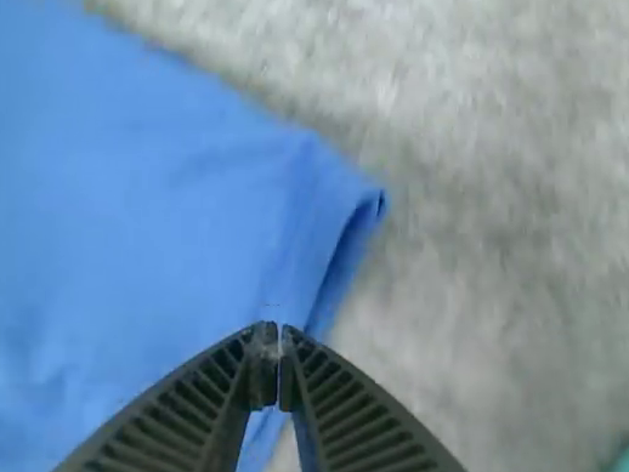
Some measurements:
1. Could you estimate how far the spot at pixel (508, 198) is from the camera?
219 mm
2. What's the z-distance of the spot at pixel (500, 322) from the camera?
219 mm
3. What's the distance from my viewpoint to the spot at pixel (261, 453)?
202 mm
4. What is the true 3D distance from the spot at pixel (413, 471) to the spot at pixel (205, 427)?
37 mm
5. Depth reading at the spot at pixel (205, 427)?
97 mm
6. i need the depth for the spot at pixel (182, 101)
197 mm
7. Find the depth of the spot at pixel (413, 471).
85 mm
